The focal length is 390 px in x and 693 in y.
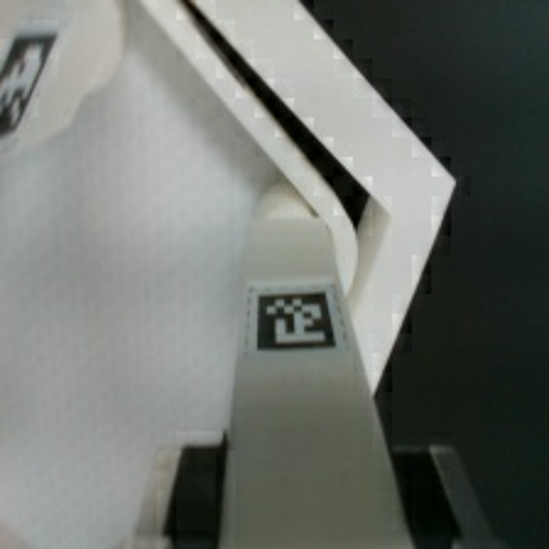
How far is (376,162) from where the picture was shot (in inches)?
6.32

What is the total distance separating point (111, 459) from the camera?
0.208 m

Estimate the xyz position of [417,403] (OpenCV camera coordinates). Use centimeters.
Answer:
(7.7, 4.2, 21.5)

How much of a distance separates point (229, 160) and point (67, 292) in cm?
8.8

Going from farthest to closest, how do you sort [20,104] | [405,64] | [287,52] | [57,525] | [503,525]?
[503,525]
[57,525]
[405,64]
[287,52]
[20,104]

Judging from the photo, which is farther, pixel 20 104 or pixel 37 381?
pixel 37 381

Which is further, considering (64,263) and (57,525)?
(57,525)

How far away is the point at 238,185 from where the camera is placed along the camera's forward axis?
18.7 cm

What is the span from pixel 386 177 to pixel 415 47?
0.046 metres

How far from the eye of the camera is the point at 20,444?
203mm

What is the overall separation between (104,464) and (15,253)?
74 mm

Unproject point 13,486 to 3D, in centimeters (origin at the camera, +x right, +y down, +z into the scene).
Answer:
(-14.2, 6.5, 20.7)

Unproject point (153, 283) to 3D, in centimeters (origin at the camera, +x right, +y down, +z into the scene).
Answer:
(-6.2, 0.4, 19.3)

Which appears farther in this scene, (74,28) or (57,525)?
(57,525)

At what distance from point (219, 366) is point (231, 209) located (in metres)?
0.048

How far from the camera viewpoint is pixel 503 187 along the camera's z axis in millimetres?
197

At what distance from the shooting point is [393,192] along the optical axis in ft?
0.535

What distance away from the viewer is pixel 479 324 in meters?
0.209

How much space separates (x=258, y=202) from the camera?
0.186 m

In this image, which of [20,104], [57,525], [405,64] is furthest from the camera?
[57,525]

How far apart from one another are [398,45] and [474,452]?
13.8cm

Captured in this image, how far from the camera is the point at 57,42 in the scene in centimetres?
11.4

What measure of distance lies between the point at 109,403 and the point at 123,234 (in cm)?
5.3
